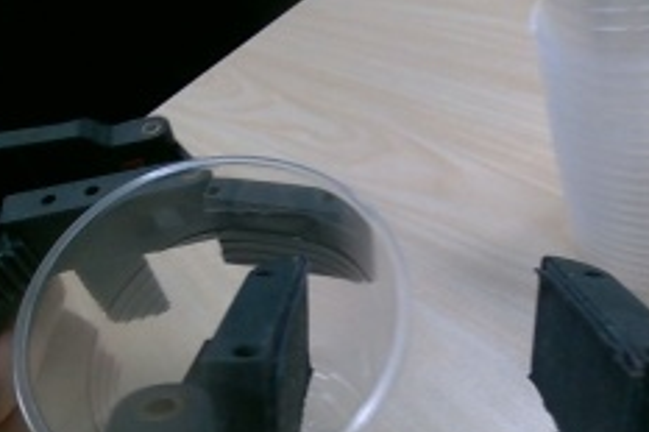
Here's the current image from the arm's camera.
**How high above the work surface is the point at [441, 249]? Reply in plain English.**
Relative to the work surface, the height of the point at [441, 249] is 0.0 cm.

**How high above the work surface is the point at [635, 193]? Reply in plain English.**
Relative to the work surface, the height of the point at [635, 193] is 4.5 cm.

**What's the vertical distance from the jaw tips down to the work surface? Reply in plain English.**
The tool tip's height over the work surface is 10.2 cm.

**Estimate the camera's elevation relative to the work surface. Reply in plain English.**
The lens's height over the work surface is 18.6 cm.

